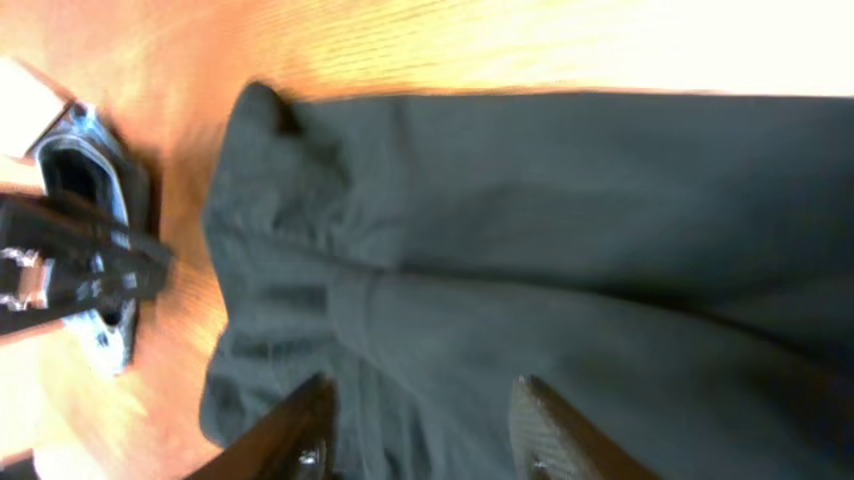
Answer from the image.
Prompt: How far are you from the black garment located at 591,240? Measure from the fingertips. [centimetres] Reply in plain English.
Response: Roughly 10.8 centimeters.

